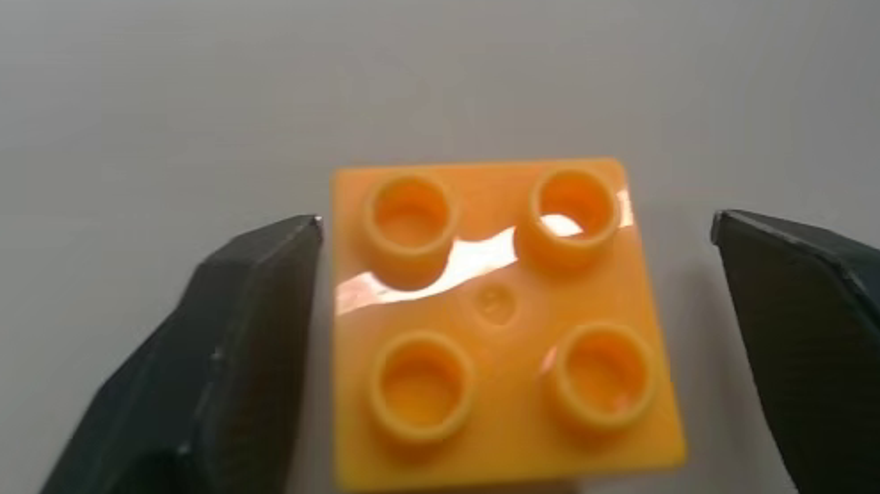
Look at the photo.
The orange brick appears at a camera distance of 3.0 inches.
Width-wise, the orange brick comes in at 1.4 inches.
